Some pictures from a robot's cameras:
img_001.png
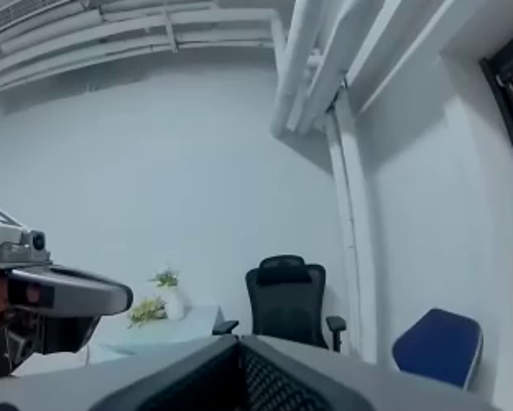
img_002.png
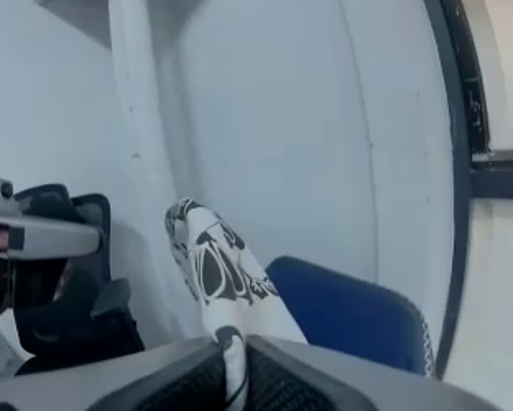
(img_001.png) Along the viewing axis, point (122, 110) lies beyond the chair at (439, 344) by one hundred nine centimetres.
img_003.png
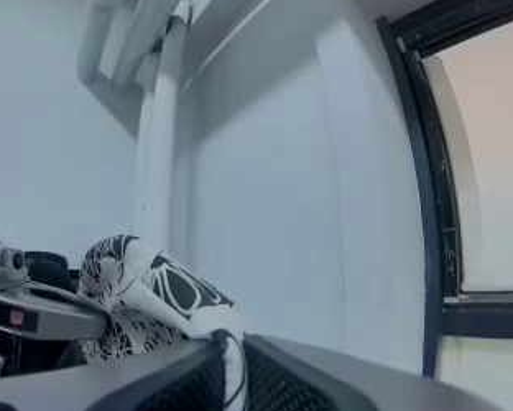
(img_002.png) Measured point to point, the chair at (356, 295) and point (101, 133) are one hundred fifteen centimetres apart.
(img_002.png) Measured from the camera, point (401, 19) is thirty centimetres away.
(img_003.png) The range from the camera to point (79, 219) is ninety-seven centimetres.
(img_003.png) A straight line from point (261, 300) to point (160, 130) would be sixty-two centimetres long.
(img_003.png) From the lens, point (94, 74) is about one hundred three centimetres away.
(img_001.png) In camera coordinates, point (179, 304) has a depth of one hundred twenty-eight centimetres.
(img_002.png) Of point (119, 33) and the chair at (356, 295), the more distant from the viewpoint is point (119, 33).
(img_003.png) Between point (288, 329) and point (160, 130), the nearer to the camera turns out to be point (288, 329).
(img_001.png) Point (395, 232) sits one hundred twenty-four centimetres from the camera.
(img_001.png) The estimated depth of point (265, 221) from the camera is one hundred sixty-nine centimetres.
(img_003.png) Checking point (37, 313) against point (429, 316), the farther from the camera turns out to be point (429, 316).
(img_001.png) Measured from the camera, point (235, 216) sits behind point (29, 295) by one hundred fifty-three centimetres.
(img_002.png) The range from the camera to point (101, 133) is ninety-seven centimetres.
